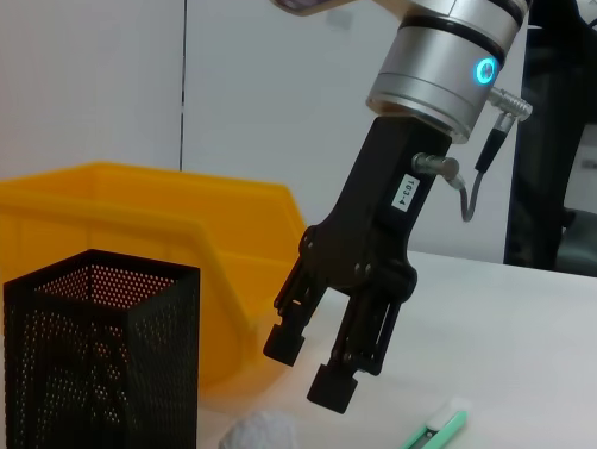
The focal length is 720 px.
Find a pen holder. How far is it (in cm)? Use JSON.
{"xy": [102, 324], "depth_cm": 31.9}
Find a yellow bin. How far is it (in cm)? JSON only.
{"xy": [238, 229], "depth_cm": 56.2}
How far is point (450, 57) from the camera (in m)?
0.357
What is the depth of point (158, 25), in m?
0.852
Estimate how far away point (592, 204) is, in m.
2.241
